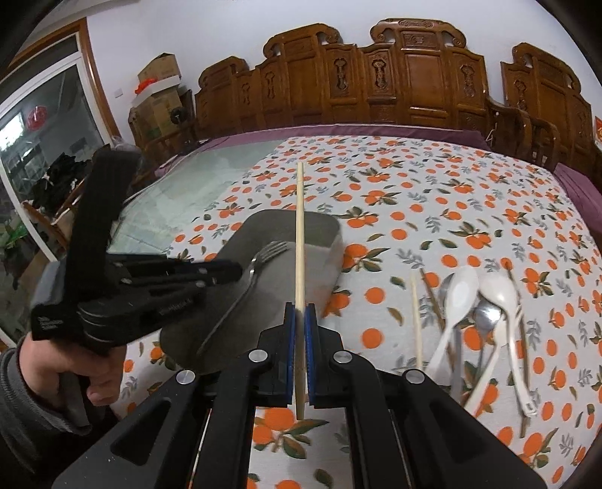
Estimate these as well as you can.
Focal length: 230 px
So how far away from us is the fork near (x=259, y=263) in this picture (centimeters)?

29.6 centimeters

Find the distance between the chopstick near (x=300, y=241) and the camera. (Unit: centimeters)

15.2 centimeters

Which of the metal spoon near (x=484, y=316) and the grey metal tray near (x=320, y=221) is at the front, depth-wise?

the metal spoon

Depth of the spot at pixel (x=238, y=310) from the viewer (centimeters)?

24.7 centimeters

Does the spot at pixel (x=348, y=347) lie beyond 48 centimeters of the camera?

no

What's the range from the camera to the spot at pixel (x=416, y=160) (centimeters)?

42.8 centimeters

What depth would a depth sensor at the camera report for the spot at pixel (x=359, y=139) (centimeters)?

56.9 centimeters

